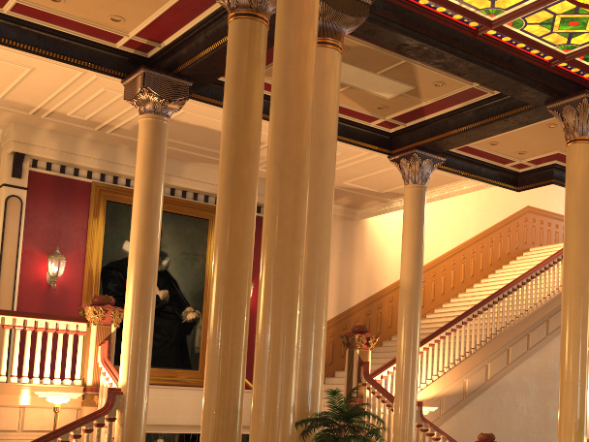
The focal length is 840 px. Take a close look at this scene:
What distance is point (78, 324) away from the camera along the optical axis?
1125 cm

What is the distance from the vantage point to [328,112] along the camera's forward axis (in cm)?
818

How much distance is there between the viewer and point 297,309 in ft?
21.9

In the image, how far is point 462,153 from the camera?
13.9 meters

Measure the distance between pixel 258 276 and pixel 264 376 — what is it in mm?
10429

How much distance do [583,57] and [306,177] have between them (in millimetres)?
4817

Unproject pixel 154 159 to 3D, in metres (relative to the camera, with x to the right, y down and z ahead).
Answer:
(-1.67, -0.71, 10.68)

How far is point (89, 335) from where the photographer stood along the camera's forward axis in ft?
37.1

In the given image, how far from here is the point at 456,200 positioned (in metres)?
20.6

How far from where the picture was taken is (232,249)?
742cm

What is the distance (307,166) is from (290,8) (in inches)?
50.5

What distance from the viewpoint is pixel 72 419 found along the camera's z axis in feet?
36.0

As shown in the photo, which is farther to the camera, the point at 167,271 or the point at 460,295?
the point at 460,295

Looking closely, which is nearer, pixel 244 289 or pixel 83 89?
pixel 244 289

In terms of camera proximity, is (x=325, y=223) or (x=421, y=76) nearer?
(x=325, y=223)

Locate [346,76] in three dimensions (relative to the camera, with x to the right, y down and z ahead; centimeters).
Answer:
(67, -185, 1124)

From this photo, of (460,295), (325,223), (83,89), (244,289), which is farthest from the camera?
(460,295)

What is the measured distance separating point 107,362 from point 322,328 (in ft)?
14.0

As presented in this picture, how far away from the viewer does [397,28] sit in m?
9.18

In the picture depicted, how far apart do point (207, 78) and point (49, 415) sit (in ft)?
15.1

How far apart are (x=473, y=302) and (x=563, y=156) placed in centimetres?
597

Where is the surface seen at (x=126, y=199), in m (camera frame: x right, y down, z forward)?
(-2.95, -0.34, 15.67)

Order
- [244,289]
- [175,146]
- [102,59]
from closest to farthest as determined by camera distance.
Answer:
[244,289]
[102,59]
[175,146]
